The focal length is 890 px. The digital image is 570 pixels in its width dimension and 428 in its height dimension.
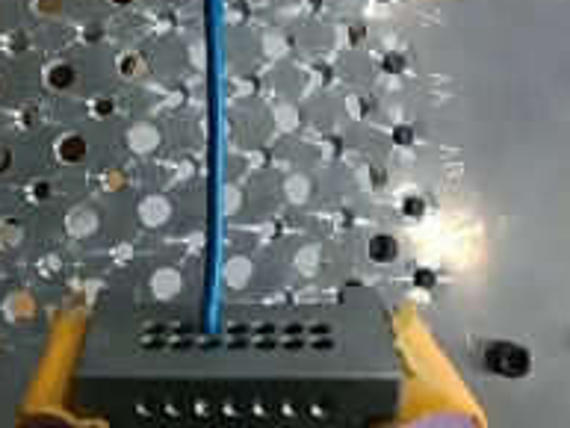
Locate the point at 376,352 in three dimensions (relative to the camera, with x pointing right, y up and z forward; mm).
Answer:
(11, -18, 113)

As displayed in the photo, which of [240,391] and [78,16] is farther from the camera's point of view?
[78,16]

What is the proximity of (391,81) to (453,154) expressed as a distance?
27 mm

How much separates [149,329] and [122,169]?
0.12 meters

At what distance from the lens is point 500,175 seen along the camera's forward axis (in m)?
0.25

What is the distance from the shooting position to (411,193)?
0.25m

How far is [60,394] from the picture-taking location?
0.367ft

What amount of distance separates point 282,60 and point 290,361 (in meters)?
0.14

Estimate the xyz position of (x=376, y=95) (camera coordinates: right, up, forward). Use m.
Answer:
(0.025, 0.032, 0.247)

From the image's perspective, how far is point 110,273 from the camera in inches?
9.31

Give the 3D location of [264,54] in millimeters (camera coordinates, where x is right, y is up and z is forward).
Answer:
(-6, 43, 242)

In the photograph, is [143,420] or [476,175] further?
[476,175]

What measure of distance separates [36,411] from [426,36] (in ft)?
0.57

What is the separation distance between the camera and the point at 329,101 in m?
0.24

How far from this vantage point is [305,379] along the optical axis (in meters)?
0.11

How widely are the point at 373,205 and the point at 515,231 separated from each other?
4.0 cm

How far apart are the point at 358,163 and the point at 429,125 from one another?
0.074 ft

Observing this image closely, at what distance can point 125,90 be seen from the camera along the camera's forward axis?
237 mm

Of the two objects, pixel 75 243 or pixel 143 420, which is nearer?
pixel 143 420

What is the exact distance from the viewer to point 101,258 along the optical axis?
9.29 inches

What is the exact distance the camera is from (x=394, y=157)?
247mm
